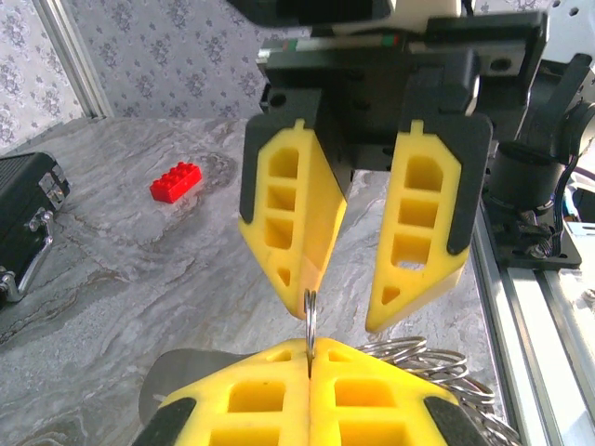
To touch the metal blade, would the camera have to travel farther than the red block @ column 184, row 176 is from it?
No.

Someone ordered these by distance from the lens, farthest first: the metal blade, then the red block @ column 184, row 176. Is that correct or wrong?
Wrong.

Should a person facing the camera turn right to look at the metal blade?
Yes.

